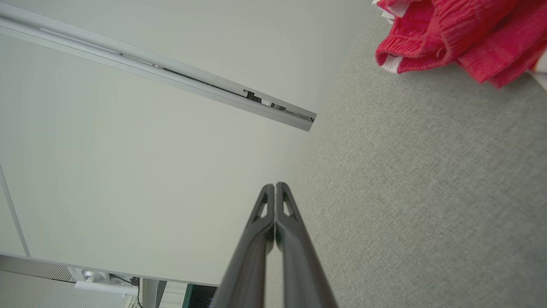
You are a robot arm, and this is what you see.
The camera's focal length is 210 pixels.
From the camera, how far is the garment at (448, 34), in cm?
10.1
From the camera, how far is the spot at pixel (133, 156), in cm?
62.6
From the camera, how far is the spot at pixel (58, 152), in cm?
59.3
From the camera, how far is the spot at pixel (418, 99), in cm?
17.4
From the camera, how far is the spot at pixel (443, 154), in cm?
14.2
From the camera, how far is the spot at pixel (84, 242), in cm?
78.4
